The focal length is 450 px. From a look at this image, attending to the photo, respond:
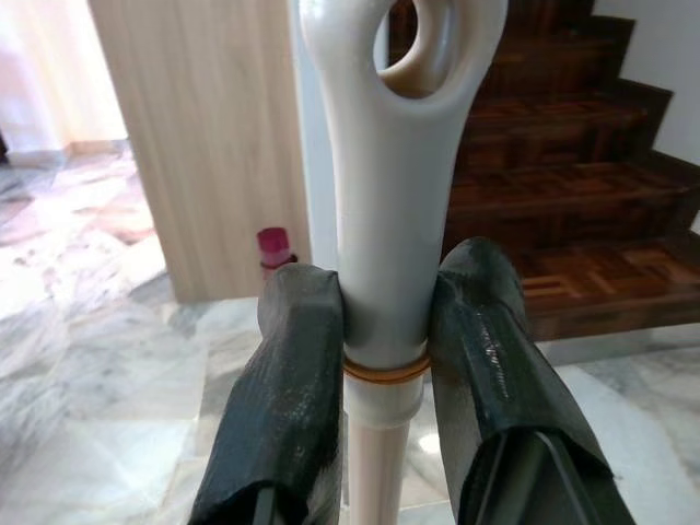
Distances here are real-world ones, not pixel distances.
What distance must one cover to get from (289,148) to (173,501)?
868 mm

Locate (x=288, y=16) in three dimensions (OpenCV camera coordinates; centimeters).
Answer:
(-15.5, -56.7, 103.3)

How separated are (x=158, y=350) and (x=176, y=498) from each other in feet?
1.550

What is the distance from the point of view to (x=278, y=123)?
116.8 cm

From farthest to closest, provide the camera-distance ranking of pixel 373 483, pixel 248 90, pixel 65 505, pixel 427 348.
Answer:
pixel 248 90 > pixel 65 505 > pixel 373 483 > pixel 427 348

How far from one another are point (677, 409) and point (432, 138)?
1233mm

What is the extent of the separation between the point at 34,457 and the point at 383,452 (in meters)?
1.179

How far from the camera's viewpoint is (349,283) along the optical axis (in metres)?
0.087

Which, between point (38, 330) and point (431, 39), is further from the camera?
point (38, 330)

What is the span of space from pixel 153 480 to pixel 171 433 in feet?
0.364

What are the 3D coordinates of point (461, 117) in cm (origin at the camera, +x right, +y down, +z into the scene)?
(1.7, -2.3, 7.0)

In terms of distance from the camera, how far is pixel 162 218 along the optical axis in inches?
50.68

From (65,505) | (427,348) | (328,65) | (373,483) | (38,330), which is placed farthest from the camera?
(38,330)

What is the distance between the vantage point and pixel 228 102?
113.0 cm

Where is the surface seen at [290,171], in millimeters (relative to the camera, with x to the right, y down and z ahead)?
(-179, -250, 1243)

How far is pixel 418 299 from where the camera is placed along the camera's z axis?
87mm

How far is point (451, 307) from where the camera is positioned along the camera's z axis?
0.268ft

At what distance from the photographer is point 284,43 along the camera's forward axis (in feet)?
3.486

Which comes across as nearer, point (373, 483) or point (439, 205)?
point (439, 205)

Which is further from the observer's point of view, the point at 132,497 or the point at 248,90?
the point at 248,90

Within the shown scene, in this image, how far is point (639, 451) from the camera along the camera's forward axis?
0.927m

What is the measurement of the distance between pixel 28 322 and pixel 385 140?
1704 millimetres

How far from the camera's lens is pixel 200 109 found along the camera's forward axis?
1.135 metres
